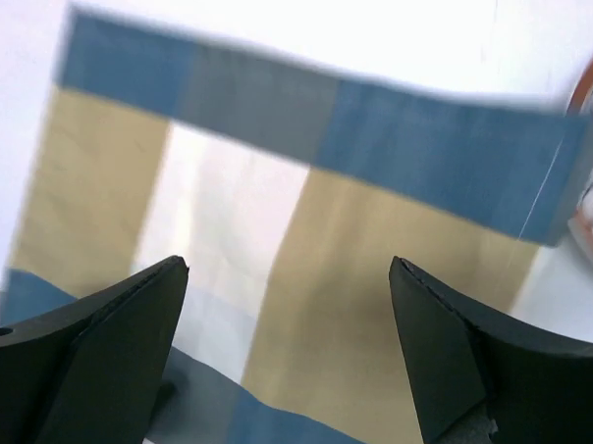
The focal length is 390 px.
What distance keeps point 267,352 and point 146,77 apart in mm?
277

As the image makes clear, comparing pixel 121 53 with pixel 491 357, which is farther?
pixel 121 53

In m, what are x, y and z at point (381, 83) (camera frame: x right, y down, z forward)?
(0.067, -0.108, 0.299)

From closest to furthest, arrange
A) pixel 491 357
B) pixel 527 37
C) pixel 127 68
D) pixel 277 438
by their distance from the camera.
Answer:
pixel 491 357 → pixel 527 37 → pixel 277 438 → pixel 127 68

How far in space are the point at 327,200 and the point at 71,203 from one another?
26.8cm

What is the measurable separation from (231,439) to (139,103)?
324 mm

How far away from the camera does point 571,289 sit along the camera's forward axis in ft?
0.865

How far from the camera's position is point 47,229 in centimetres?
40.5

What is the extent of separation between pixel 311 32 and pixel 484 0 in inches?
5.17

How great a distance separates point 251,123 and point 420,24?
0.507 ft

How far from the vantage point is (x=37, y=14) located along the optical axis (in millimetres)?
405

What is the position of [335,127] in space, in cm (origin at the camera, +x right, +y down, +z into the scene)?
(3.2, -7.6, 31.1)

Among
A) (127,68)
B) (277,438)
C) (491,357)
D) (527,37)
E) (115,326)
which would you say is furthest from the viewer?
(127,68)

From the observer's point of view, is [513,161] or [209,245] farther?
[209,245]

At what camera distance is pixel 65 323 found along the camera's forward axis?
8.2 cm

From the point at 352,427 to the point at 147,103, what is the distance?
13.47 inches

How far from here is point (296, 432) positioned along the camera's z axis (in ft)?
1.068

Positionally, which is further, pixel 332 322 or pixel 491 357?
pixel 332 322

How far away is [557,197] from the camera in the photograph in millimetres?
265

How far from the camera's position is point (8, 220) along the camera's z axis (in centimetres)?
42.1

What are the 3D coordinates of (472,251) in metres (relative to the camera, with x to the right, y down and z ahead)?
(0.131, 0.022, 0.282)

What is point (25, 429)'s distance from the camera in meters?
0.068

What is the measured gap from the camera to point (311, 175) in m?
0.318
